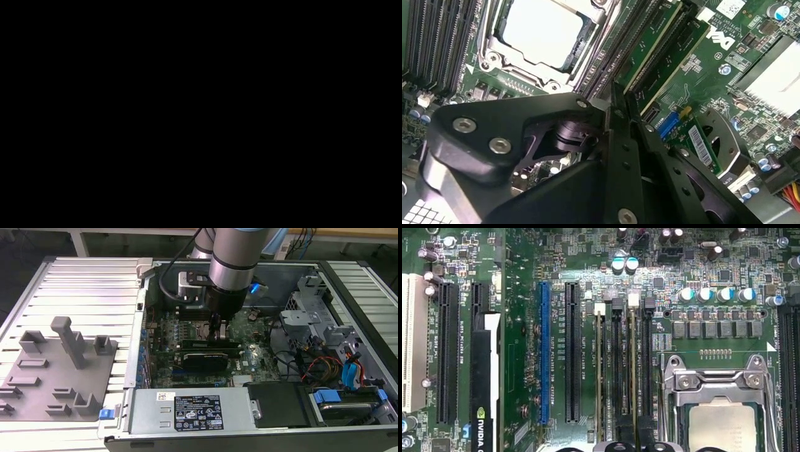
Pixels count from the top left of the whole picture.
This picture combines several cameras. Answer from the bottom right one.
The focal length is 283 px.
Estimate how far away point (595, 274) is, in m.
0.192
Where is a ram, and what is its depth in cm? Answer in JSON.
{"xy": [633, 365], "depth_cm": 17.3}
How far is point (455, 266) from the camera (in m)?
0.190
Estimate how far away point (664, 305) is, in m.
0.191
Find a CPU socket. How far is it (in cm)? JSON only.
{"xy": [721, 419], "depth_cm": 18.1}
